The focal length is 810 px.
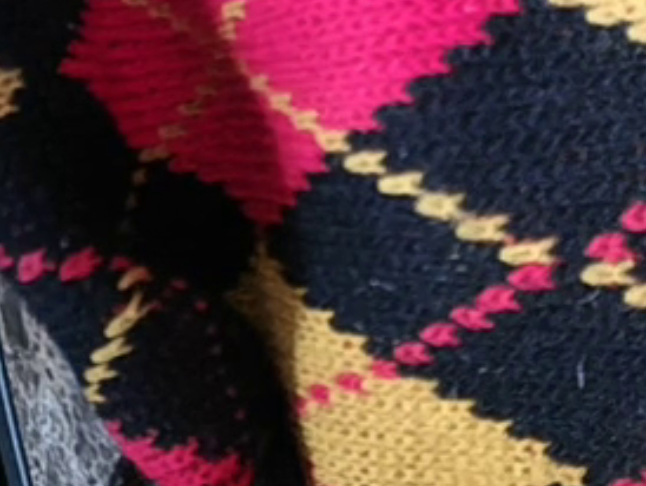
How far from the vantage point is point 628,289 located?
0.187 ft

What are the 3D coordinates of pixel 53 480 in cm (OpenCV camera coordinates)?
(-5.1, 4.6, 14.5)

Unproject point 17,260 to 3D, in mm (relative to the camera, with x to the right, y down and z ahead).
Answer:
(-25, 2, 63)

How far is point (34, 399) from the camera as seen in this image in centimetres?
14.1

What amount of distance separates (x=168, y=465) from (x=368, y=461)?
1.8 centimetres

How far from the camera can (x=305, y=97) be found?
0.067 metres

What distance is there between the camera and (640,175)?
5.4cm

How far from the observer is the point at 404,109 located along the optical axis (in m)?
0.062

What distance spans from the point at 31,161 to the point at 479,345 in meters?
0.039

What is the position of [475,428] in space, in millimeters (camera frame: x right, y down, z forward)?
(13, 16, 67)

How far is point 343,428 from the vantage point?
7.4cm

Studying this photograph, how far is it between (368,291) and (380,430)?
1.3cm

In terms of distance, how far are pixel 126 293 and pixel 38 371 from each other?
0.267ft

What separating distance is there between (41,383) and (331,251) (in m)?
0.088

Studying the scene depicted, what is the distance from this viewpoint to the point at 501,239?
0.200ft

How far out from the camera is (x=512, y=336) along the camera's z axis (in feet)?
0.206

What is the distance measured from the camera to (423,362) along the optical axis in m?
0.067
